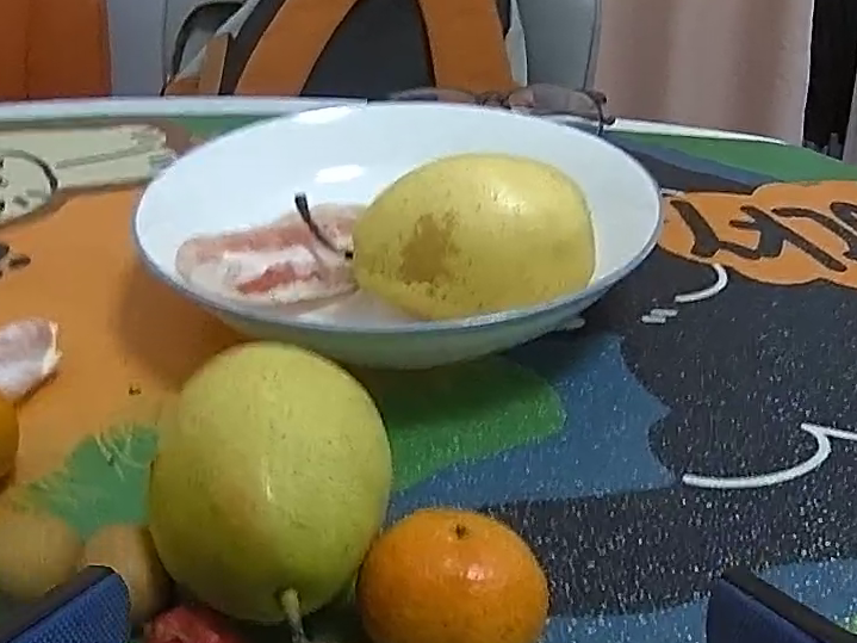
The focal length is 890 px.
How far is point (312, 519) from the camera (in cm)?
18.3
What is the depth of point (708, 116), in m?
1.531
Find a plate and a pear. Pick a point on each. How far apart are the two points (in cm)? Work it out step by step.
Plate: at (246, 178), depth ≈ 38.9 cm
Pear: at (272, 469), depth ≈ 18.4 cm
Difference across the image ≈ 11.4 cm
Depth difference = 38.9 − 18.4 = 20.5 cm
Straight-line distance = √(difference across the image² + depth difference²) = √(11.4² + 20.5²) = 23.5 cm
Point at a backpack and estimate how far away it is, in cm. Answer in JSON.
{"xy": [378, 22], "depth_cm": 78.1}
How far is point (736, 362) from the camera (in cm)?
31.0
